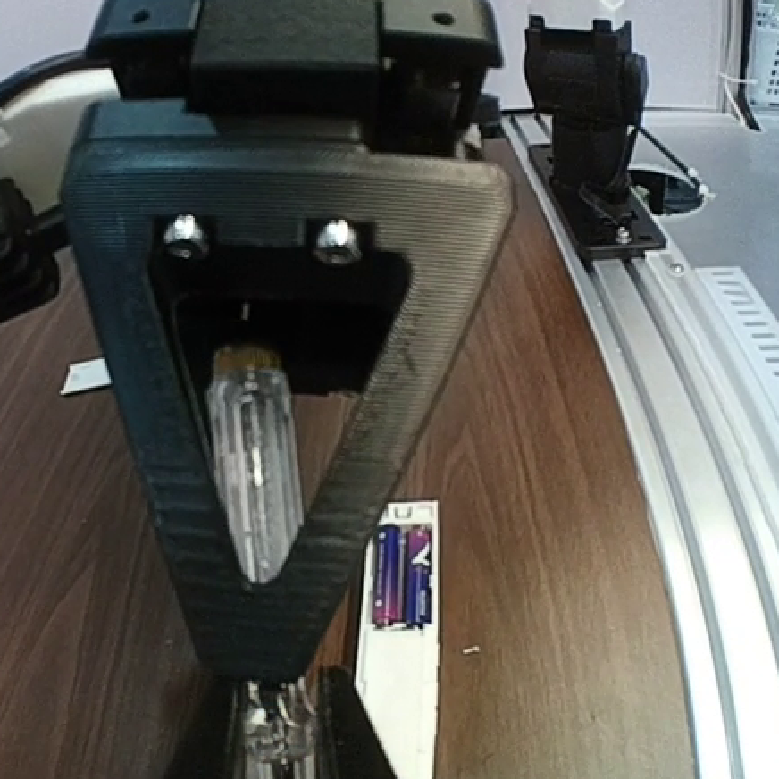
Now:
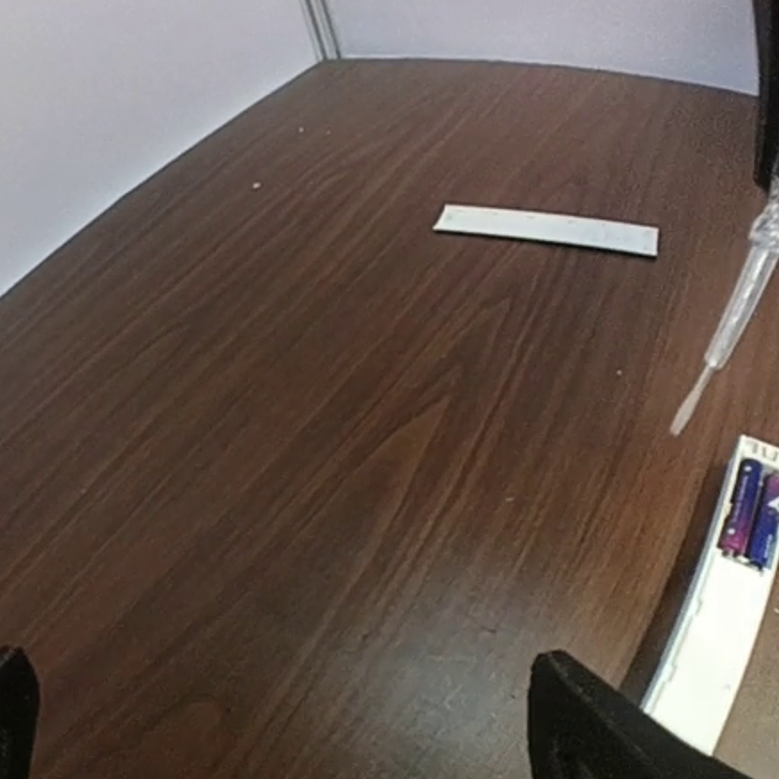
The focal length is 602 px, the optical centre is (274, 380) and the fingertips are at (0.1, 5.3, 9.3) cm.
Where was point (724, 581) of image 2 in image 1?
[385, 653]
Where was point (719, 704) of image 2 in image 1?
[416, 770]
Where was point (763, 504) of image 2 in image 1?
[409, 563]
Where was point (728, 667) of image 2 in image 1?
[414, 734]
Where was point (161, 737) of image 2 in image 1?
out of view
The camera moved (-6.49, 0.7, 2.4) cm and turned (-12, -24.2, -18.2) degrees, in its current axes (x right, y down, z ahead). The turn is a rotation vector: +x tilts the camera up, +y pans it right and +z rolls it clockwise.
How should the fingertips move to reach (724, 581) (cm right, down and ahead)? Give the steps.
In image 1: (385, 653)
Lens distortion: too large to triangulate
Estimated depth ~ 16.5 cm
Right of the camera ~ 16.1 cm
Down from the camera ~ 7.2 cm
Offset = (right, down, depth) - fingertips = (16.1, 7.2, 16.5) - (0.1, 5.3, 9.3) = (16.0, 1.9, 7.2) cm
Between the fingers? no
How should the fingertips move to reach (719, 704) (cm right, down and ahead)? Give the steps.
In image 1: (416, 770)
Lens distortion: too large to triangulate
Estimated depth ~ 13.8 cm
Right of the camera ~ 14.4 cm
Down from the camera ~ 10.5 cm
Offset = (right, down, depth) - fingertips = (14.4, 10.5, 13.8) - (0.1, 5.3, 9.3) = (14.3, 5.2, 4.5) cm
Between the fingers? no
